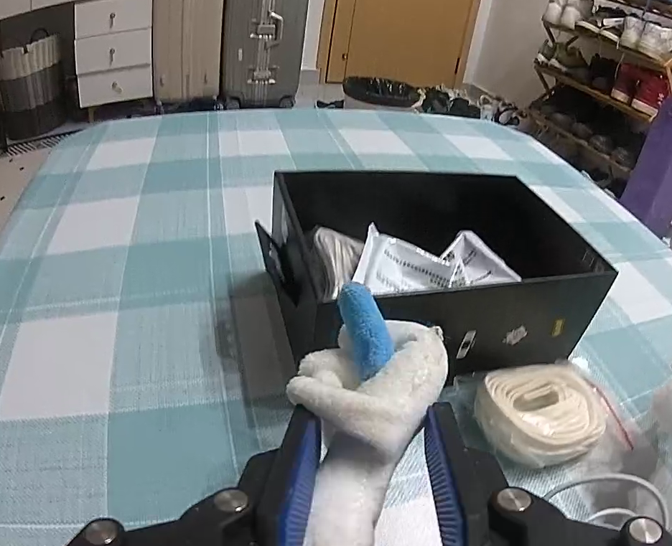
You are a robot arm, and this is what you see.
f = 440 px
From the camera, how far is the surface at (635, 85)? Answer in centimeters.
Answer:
about 120.6 cm
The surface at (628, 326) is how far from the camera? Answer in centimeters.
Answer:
about 29.4 cm
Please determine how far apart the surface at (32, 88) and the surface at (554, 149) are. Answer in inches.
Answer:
about 91.0 in
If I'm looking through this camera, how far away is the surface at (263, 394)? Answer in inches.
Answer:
about 8.6 in
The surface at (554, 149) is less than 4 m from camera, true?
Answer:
yes
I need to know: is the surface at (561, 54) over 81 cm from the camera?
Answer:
yes
